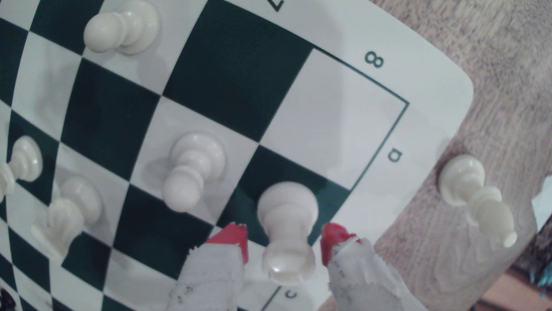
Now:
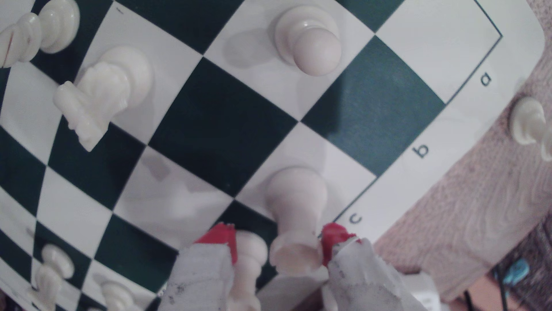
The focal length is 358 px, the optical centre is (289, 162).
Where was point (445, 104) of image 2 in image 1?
[349, 190]
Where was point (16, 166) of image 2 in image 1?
[29, 256]
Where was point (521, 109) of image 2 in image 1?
[449, 172]
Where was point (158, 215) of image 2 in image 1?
[136, 296]
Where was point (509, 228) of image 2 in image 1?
[471, 279]
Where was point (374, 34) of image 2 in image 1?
[260, 143]
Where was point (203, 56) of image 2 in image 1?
[131, 183]
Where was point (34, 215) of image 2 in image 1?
[50, 292]
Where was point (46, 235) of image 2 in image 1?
[62, 307]
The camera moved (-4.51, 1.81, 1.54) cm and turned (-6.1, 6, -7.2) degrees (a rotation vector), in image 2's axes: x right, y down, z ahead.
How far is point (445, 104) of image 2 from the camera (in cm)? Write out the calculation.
In image 1: (349, 190)
Lens distortion: too large to triangulate
Depth ~ 10.9 cm
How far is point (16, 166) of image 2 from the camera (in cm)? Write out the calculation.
In image 1: (29, 256)
Lens distortion: too large to triangulate
Depth ~ 10.9 cm
